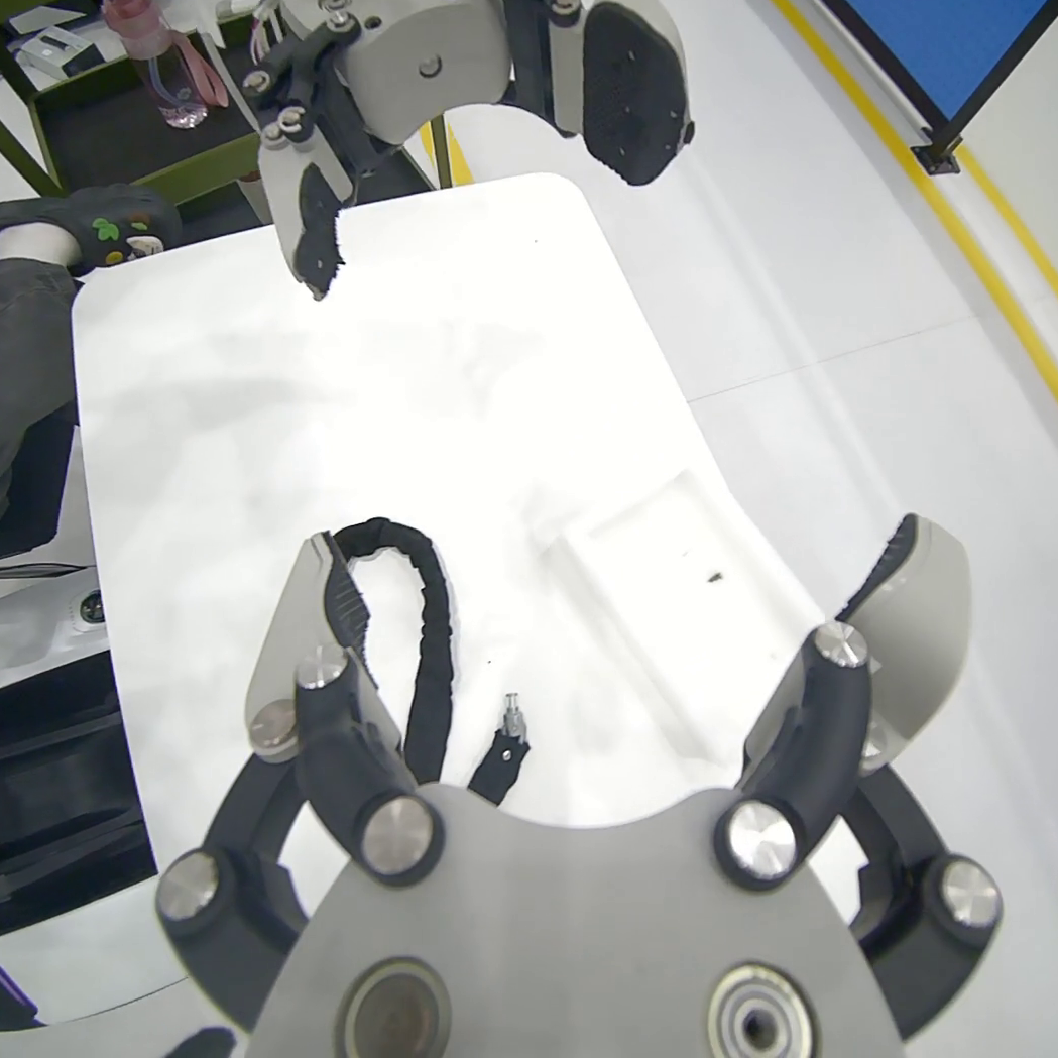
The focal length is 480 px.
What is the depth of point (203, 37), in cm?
73.1
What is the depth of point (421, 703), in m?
0.414
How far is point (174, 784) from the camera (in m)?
0.375
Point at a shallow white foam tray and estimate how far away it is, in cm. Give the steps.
Position in the image: (707, 608)
Opposite edges: (633, 660), (781, 561)
Apparent size = √((781 − 633)² + (660 − 561)²) = 178 px
True size ≈ 16.6 cm
Depth = focal length × true size ÷ apparent size = 480 × 16.6 ÷ 178 = 44.8 cm
